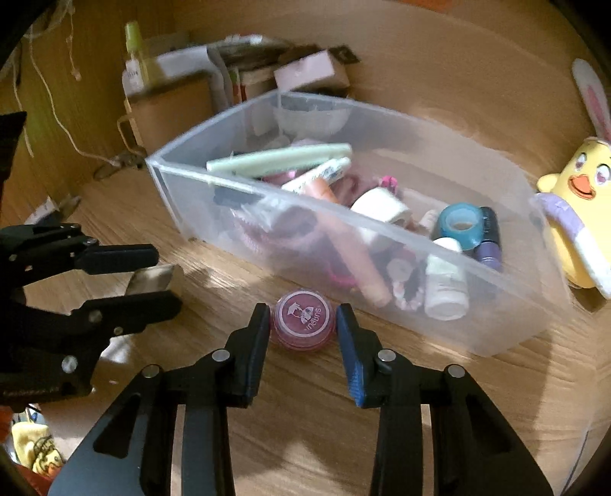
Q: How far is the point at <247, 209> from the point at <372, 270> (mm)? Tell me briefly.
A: Somewhere around 66 millimetres.
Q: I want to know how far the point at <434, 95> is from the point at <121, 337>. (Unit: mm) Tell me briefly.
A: Approximately 404 millimetres.
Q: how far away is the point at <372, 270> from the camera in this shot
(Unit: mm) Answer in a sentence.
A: Its depth is about 105 millimetres.
